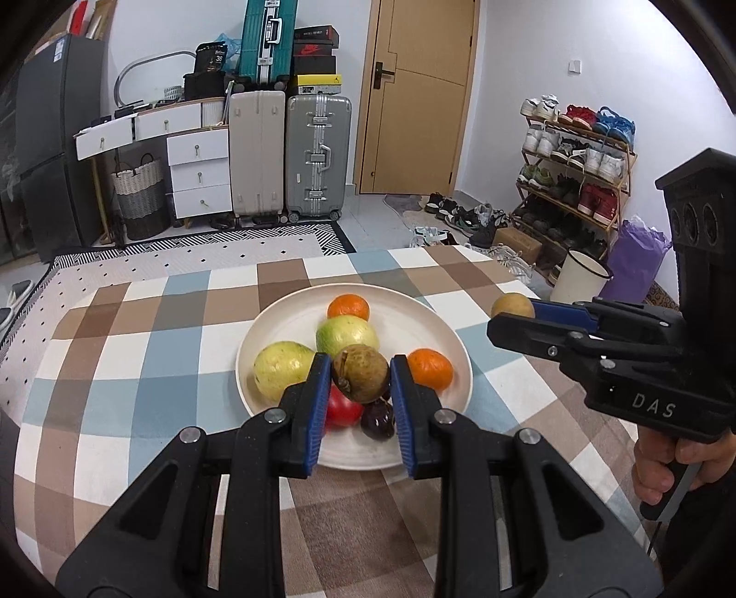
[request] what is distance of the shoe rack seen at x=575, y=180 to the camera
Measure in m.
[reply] Roughly 1.357 meters from the viewpoint.
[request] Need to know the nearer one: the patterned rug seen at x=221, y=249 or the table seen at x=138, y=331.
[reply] Pretty sure it's the table.
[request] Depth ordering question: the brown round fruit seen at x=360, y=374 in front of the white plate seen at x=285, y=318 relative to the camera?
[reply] Yes
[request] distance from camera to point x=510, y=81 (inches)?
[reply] 72.2 inches, roughly.
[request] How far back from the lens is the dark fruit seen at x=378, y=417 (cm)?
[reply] That's 22.1 centimeters.
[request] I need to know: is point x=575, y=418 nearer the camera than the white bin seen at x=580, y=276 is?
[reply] Yes
